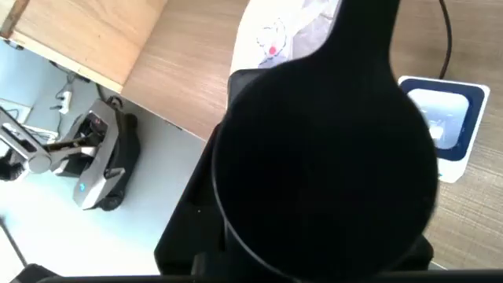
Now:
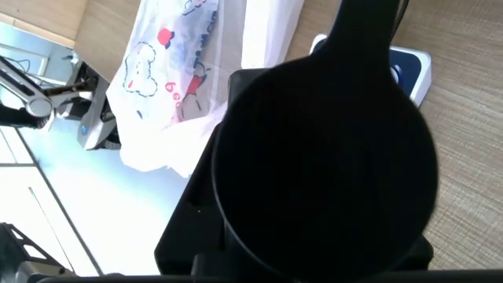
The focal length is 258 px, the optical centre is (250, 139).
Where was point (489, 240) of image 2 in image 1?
out of view
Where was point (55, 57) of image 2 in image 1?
[40, 107]
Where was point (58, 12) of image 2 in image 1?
[113, 64]
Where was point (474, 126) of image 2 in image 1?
out of view
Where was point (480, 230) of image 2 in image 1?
out of view
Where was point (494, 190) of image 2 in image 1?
out of view
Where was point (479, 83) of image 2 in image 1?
out of view
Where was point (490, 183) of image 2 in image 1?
out of view
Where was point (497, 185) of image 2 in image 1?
out of view
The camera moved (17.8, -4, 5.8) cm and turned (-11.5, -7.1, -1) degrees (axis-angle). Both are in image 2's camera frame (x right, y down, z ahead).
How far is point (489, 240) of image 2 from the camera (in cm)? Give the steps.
Match in image 1: out of view, so can't triangulate
Depth ≈ 20.6 cm
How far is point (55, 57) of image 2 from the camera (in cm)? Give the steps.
Match in image 1: (40, 107)
Lens distortion: small
Without the rotation = (40, 107) rotated by (11.5, 7.1, 1) degrees = (82, 54)
Shift in x = 82 - 55 = 27 px
Pixels from centre = 82 - 250 = -168 px
Depth = (focal length × move right - pixels from centre × move ahead) / shift = (258 × 17.8 - (-168) × 5.8) / 27 = (4592.4 - (-974.4)) / 27 = 5566.8 / 27 = 206.2 cm
